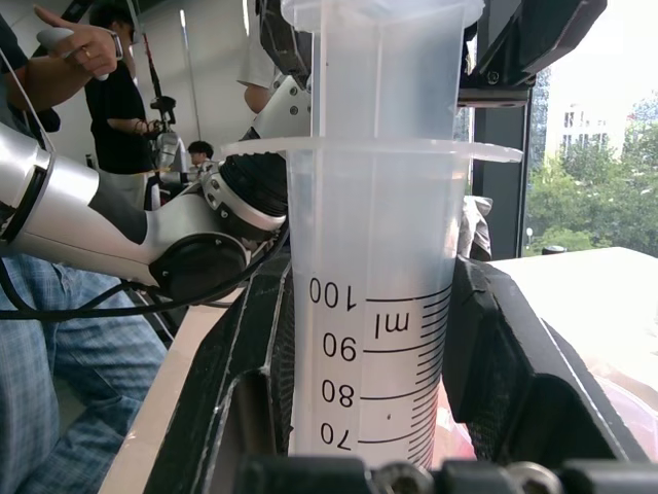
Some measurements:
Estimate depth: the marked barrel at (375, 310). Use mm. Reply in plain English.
Measured from the camera, the marked barrel at (375, 310) is 76 millimeters away.
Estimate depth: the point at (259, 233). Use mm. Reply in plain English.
Measured from the camera, the point at (259, 233) is 282 millimeters away.
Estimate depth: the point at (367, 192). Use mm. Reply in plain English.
Measured from the camera, the point at (367, 192) is 71 millimeters away.
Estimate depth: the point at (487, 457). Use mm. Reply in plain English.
Measured from the camera, the point at (487, 457) is 68 millimeters away.
